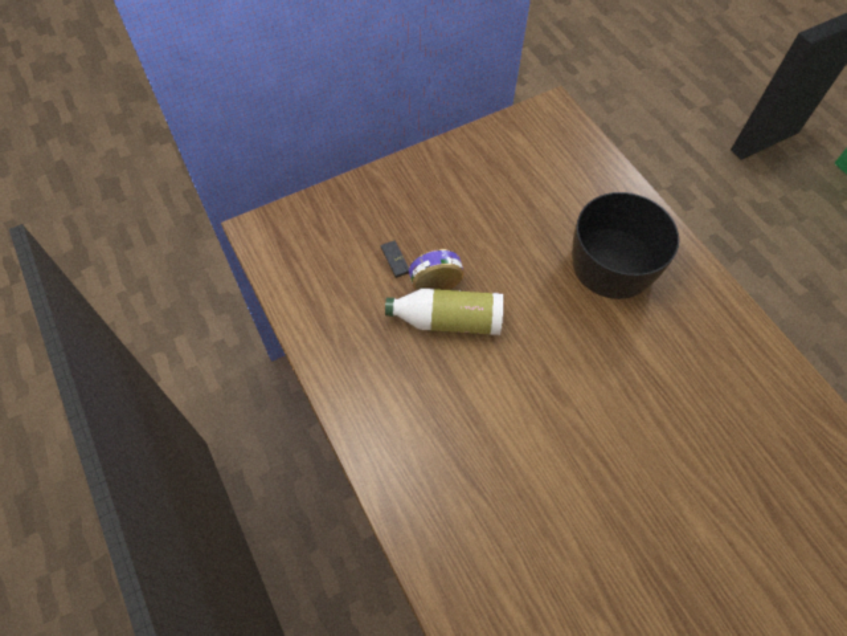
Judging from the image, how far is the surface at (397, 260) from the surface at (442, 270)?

about 113 mm

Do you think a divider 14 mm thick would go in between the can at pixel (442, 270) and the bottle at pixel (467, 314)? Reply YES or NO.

NO

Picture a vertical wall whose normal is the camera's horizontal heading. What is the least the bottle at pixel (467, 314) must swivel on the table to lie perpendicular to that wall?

about 87 degrees

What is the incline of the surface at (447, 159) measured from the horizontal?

about 0 degrees

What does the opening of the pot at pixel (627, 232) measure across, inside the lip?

about 157 mm

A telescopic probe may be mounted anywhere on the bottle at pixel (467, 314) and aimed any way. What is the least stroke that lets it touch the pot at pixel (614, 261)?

about 139 mm

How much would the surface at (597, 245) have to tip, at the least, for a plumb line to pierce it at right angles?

about 0 degrees

